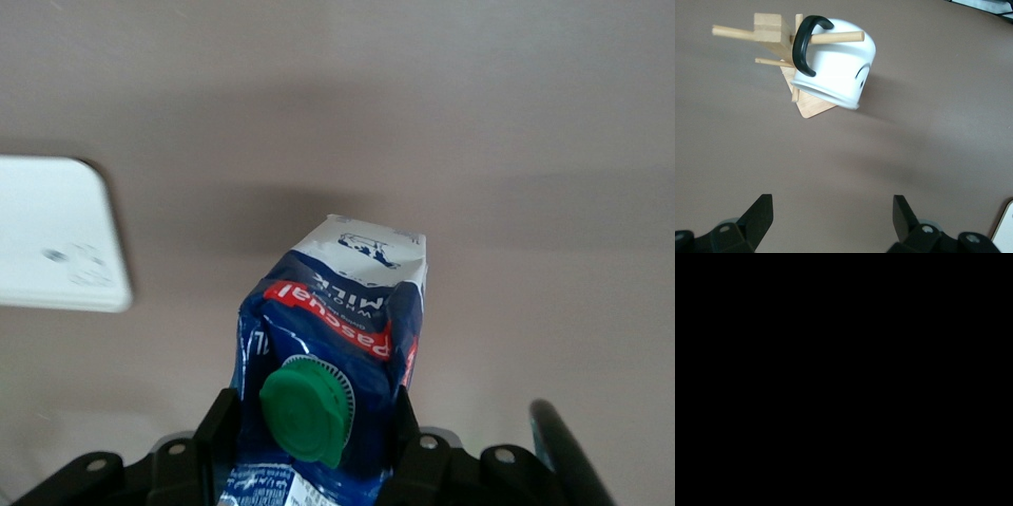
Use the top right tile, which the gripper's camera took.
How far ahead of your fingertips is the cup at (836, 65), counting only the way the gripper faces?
Something like 79 mm.
